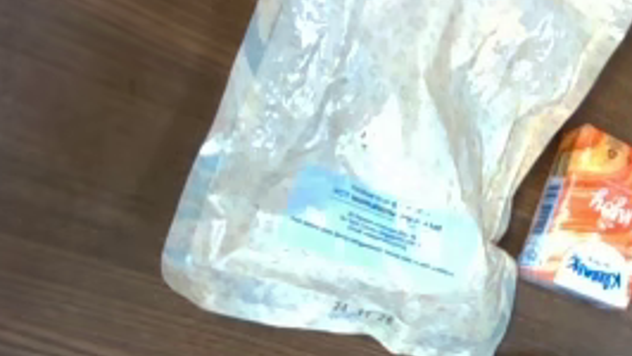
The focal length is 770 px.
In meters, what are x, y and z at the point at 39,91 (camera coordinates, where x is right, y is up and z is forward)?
(-0.102, 0.031, 0.327)

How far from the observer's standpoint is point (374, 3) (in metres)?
0.329

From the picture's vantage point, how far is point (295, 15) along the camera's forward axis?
12.94 inches

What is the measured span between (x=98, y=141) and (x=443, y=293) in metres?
0.148

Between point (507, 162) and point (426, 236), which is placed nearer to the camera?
point (426, 236)

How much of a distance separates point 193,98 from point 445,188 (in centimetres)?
10.8

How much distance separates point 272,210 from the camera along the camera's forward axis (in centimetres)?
31.5

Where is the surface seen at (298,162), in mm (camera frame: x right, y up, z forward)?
(-6, 6, 320)

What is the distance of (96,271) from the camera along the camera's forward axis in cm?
32.5

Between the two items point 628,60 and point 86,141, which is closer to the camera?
point 86,141

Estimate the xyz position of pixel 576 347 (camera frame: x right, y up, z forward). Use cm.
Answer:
(12.7, -8.3, 35.8)

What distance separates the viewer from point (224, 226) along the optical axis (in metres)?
0.315

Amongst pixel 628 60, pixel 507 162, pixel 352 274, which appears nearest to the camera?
pixel 352 274

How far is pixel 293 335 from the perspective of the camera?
1.100 feet

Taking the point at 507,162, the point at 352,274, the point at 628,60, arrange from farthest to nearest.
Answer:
the point at 628,60
the point at 507,162
the point at 352,274

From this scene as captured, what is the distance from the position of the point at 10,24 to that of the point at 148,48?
0.158 ft

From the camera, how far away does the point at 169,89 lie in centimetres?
33.5

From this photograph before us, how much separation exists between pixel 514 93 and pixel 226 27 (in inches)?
4.87

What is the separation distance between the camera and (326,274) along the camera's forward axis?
1.032 feet

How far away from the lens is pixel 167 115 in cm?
33.4

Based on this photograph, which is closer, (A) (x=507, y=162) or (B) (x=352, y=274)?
(B) (x=352, y=274)

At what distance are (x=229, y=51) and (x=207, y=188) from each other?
6.1 centimetres

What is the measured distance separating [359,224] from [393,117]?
0.046 metres
